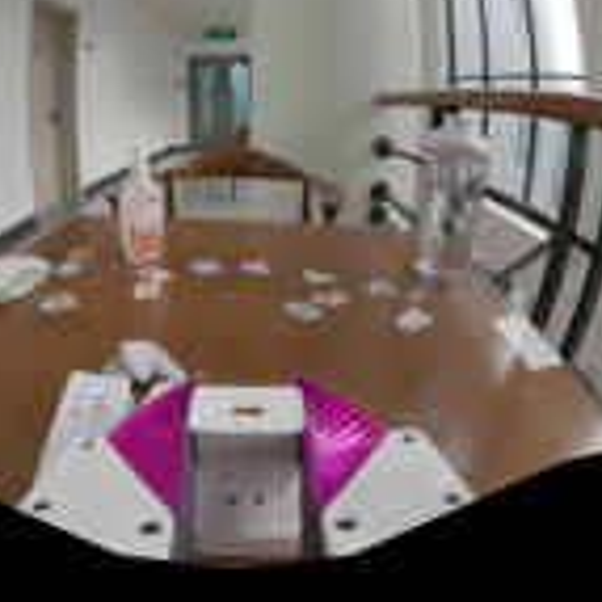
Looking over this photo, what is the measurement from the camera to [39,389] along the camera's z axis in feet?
0.752

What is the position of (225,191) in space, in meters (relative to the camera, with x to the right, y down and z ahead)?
(-0.876, -1.279, 4.127)

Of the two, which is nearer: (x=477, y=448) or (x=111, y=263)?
(x=477, y=448)

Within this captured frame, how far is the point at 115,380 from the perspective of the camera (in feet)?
0.714

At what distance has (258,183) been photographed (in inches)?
65.74

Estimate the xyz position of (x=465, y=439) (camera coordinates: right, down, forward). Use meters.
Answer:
(0.124, 0.106, 0.236)

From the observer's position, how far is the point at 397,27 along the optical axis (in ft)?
3.938

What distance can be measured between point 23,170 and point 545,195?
17.800 feet

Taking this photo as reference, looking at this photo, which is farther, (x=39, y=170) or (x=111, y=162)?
(x=111, y=162)

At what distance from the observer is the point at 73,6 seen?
210.6 cm

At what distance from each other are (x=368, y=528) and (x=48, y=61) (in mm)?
3873

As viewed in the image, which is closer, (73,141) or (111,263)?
(111,263)

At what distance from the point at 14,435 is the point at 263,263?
362 millimetres

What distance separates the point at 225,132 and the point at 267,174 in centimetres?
600.4

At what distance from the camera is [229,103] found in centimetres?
603.0

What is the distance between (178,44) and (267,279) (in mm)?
7275

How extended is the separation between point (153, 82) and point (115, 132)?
5.555 feet

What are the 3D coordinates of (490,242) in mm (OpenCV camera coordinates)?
(2209, -564, 3797)

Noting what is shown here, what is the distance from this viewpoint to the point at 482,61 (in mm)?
4260

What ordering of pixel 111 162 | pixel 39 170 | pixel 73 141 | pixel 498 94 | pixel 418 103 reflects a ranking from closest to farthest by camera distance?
pixel 498 94 < pixel 418 103 < pixel 39 170 < pixel 73 141 < pixel 111 162

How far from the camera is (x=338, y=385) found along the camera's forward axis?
11.39 inches

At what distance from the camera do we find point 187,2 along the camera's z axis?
3813mm

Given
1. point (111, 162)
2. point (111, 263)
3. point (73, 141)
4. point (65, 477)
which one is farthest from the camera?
point (111, 162)
